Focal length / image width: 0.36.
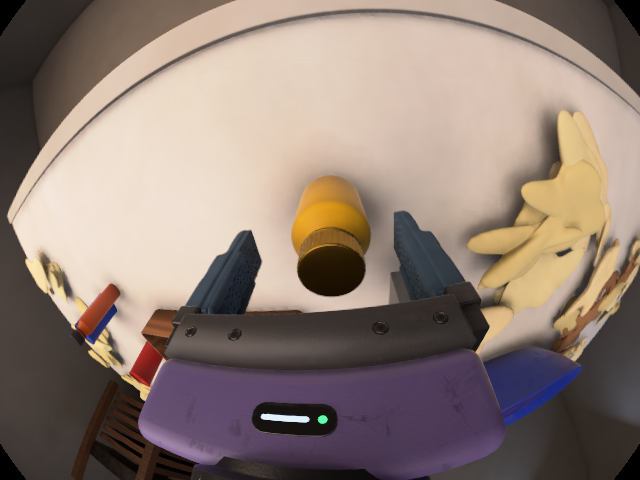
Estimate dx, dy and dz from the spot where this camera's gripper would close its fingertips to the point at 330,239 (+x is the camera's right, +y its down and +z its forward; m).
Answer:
(0.003, 0.001, -0.043)

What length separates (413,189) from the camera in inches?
7.57

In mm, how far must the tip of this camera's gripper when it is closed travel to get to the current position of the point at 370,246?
86

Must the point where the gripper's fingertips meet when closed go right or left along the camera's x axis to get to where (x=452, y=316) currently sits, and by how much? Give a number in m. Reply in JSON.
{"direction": "right", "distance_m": 0.035}

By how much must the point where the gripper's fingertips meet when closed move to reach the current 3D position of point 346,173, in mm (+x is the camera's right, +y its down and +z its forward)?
(20, -56, 35)

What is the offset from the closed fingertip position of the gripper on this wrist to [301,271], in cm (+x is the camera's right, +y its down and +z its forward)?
(-1.2, 1.7, -3.7)

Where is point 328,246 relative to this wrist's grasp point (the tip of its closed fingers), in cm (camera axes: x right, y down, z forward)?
(0.2, 0.4, -4.5)

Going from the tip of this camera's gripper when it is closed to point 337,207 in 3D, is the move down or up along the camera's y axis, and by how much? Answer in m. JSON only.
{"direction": "up", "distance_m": 0.018}

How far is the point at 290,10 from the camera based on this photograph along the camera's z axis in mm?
111

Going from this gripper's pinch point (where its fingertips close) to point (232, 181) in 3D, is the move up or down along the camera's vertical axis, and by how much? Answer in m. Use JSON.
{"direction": "up", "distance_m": 0.053}

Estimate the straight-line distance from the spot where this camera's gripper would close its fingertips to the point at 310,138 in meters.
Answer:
0.09

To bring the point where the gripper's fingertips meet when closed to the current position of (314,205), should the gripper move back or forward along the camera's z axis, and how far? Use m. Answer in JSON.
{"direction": "back", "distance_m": 0.019}

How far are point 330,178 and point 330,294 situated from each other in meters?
0.10

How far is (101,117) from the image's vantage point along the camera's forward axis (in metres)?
0.15

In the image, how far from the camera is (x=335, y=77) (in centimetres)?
14.7

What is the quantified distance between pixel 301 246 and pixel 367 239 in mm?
42

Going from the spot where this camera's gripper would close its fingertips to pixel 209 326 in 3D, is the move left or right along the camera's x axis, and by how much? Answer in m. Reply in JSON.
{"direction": "left", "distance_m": 0.039}

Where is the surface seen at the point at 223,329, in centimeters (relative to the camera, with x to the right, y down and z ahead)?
(-3.1, 2.9, 6.5)

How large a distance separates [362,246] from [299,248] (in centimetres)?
3.9

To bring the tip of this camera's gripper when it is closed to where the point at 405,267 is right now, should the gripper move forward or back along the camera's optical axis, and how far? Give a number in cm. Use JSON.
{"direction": "back", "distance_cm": 2.8}
